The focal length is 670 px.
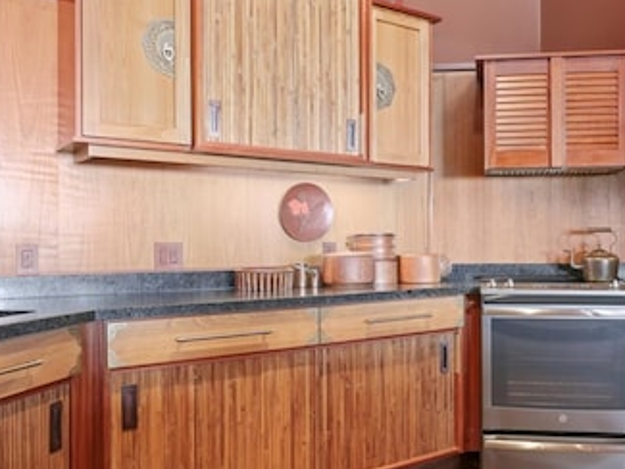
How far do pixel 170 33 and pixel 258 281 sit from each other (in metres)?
1.07

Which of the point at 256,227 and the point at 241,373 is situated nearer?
the point at 241,373

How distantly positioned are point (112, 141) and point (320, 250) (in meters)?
1.19

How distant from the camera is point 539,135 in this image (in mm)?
3278

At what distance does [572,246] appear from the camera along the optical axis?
3.59 m

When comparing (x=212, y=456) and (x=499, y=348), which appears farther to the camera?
(x=499, y=348)

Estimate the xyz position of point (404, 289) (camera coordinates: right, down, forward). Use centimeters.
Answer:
(42, 25, 297)

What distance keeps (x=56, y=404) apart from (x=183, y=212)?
3.69 feet

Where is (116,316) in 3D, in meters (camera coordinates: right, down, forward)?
(-0.64, 0.27, 2.33)

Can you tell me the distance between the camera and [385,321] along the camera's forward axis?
2865mm

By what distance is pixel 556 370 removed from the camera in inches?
117

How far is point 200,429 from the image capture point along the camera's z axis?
8.07 ft

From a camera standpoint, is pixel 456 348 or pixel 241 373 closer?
pixel 241 373

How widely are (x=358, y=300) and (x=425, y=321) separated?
0.40m

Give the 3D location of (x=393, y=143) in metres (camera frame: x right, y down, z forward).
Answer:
(0.40, -0.44, 3.23)

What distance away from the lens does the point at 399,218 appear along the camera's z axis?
3635 mm

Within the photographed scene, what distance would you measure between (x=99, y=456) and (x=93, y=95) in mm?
1284

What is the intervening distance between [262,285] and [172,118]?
31.0 inches

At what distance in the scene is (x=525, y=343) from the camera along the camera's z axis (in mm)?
3003

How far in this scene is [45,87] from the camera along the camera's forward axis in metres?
2.84

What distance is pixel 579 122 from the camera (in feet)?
10.5
